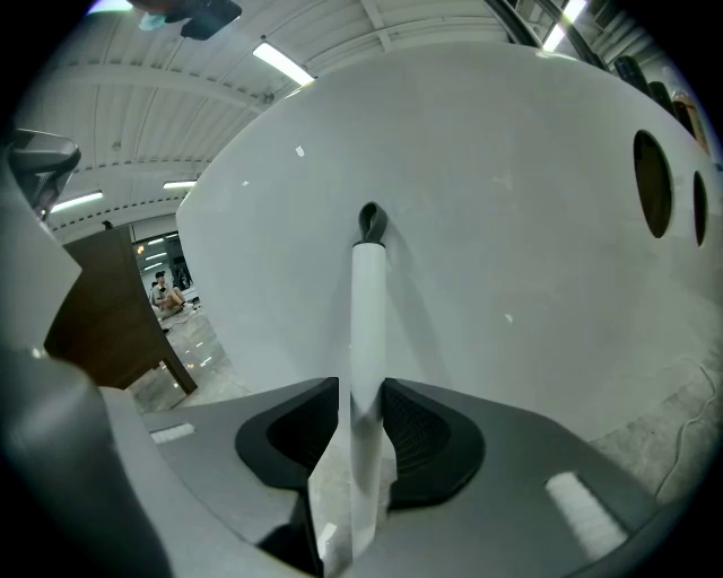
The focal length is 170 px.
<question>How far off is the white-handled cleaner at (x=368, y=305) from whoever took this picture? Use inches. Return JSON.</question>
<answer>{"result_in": 3.8}</answer>
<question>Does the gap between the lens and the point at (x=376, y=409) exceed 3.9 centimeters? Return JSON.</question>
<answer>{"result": true}</answer>
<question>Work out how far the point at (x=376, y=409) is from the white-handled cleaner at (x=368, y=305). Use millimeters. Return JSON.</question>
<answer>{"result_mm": 68}</answer>
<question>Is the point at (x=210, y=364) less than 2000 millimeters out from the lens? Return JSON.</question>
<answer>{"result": true}</answer>
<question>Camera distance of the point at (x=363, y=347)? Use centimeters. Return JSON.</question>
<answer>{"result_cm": 9.5}</answer>
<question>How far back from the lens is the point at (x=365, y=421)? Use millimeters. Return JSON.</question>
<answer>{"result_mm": 97}</answer>
